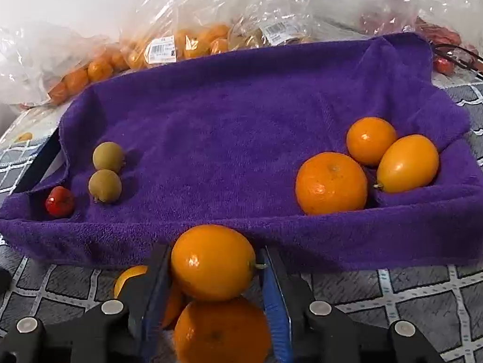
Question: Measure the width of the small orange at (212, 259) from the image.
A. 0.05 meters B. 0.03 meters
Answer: B

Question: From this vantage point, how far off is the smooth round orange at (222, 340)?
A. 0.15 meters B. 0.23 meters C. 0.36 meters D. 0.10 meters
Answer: D

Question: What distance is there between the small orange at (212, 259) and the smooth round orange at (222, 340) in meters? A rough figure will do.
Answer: 0.03 meters.

